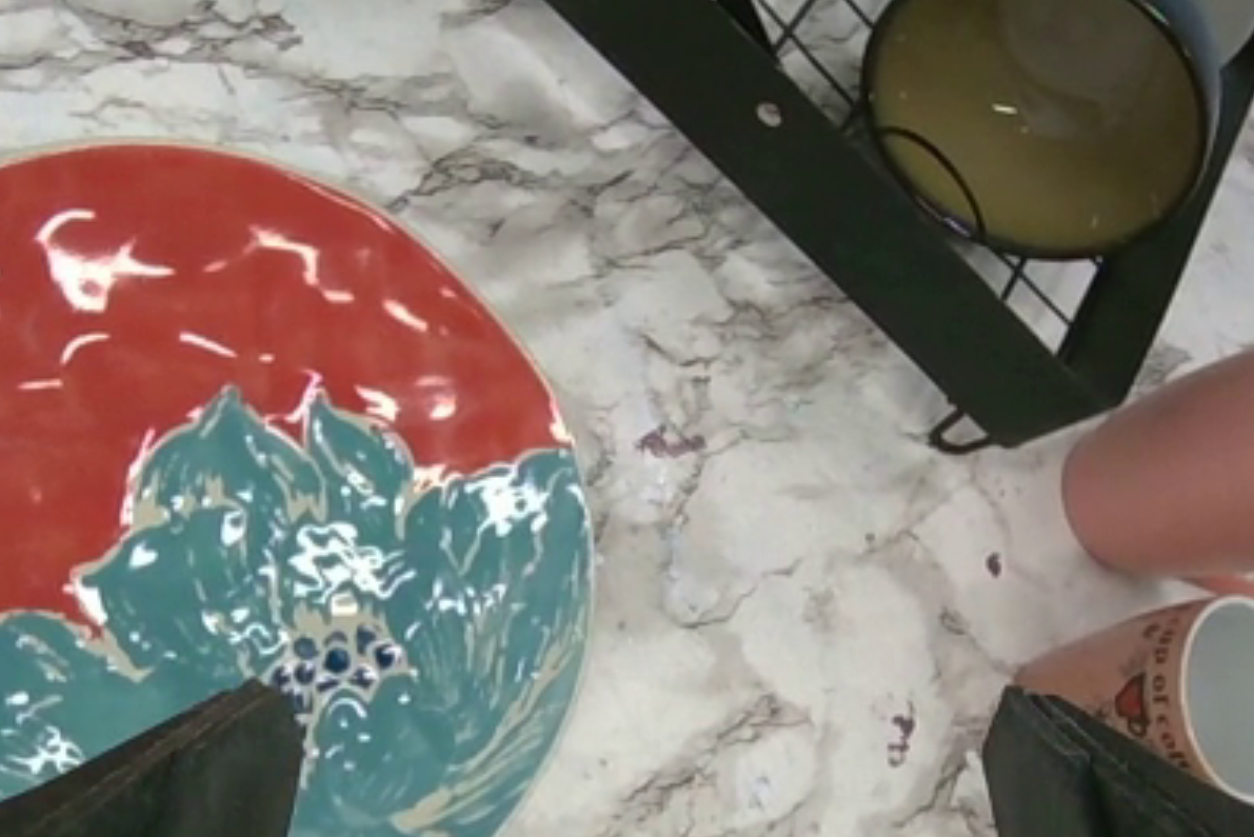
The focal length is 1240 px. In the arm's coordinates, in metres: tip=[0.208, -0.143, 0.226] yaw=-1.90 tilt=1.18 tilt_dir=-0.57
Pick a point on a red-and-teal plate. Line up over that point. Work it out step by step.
Red-and-teal plate: pixel (105, 437)
Where the gripper would land: (265, 802)
Error right in the picture ≈ -0.051 m
Error up in the picture ≈ 0.089 m
Picture right, in the arm's axes = (cos(yaw), sin(yaw)) = (cos(-1.90), sin(-1.90)) = (-0.323, -0.946)
Picture up, in the arm's axes = (-sin(yaw), cos(yaw)) = (0.946, -0.323)
Move = error right × picture right + error up × picture up = -0.051 × (-0.323, -0.946) + 0.089 × (0.946, -0.323) = (0.101, 0.019) m
Goal = tip + move = (0.208, -0.143) + (0.101, 0.019) = (0.309, -0.124) m
Length of the move = √(0.101² + 0.019²) = 0.103 m
Lined up to begin with (within 0.02 m)? 0.103 ≥ 0.02, so no
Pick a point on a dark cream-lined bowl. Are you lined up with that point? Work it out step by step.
Dark cream-lined bowl: pixel (1040, 77)
Where the gripper would land: (265, 802)
Error right in the picture ≈ 0.237 m
Error up in the picture ≈ 0.263 m
Picture right, in the arm's axes = (cos(yaw), sin(yaw)) = (cos(-1.90), sin(-1.90)) = (-0.323, -0.946)
Picture up, in the arm's axes = (-sin(yaw), cos(yaw)) = (0.946, -0.323)
Move = error right × picture right + error up × picture up = 0.237 × (-0.323, -0.946) + 0.263 × (0.946, -0.323) = (0.172, -0.309) m
Goal = tip + move = (0.208, -0.143) + (0.172, -0.309) = (0.380, -0.452) m
Length of the move = √(0.172² + (-0.309)²) = 0.354 m
Lined up (within 0.02 m)? 0.354 ≥ 0.02, so no
